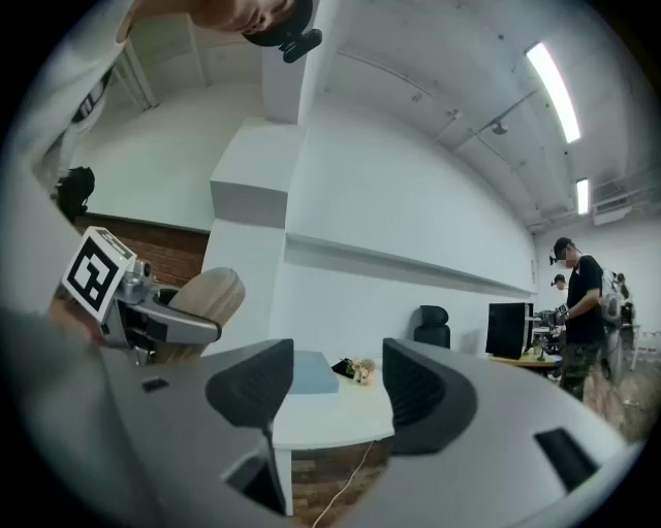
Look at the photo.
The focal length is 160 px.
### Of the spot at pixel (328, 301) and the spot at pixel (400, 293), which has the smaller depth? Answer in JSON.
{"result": "spot at pixel (328, 301)"}

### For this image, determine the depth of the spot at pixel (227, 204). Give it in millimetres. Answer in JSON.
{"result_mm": 693}

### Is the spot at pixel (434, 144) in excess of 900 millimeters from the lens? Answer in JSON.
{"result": true}

